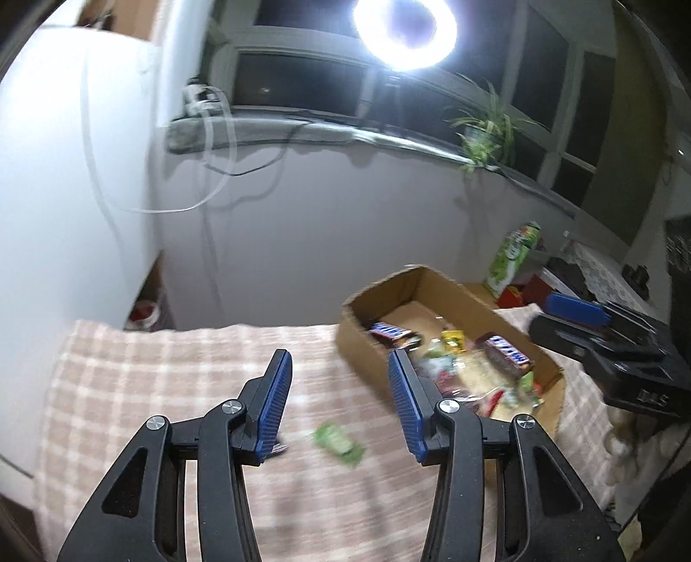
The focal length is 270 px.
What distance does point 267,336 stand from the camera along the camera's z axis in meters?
0.289

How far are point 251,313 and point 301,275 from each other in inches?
8.08

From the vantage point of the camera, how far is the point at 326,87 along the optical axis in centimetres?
103.7

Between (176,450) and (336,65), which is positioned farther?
(336,65)

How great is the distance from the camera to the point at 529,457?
0.046m

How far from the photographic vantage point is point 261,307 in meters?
0.780

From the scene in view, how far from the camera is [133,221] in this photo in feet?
1.319

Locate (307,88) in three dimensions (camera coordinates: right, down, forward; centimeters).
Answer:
(-15.9, -97.0, 102.1)

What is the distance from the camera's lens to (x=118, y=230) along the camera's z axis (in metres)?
0.347

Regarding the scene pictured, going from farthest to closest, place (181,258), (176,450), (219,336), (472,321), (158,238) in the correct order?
1. (181,258)
2. (158,238)
3. (472,321)
4. (219,336)
5. (176,450)

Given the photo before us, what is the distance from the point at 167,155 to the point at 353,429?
62.4cm

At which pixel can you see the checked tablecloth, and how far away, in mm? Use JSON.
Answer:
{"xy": [151, 368], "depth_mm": 216}

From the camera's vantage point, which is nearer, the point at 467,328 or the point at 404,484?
the point at 404,484

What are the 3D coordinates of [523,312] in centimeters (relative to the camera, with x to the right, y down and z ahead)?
(35.2, 4.8, 42.2)

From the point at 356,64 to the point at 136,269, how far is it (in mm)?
1293

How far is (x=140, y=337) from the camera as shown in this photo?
0.236 meters

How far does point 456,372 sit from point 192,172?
621 mm

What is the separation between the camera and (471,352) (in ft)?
0.891
